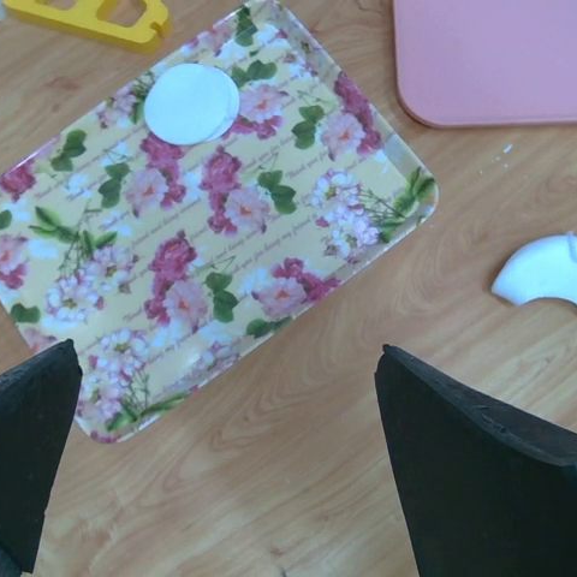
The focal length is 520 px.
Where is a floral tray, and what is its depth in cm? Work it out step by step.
Location: (156, 249)
Edges: (24, 338), (360, 92)
Size in the image = √((360 - 24)² + (338 - 92)²) = 416 px
Real size ≈ 29.8 cm
Depth = focal length × real size / size in the image = 520 × 29.8 / 416 = 37.2 cm
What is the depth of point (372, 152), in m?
0.377
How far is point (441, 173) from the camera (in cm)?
37.3
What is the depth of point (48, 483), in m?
0.123
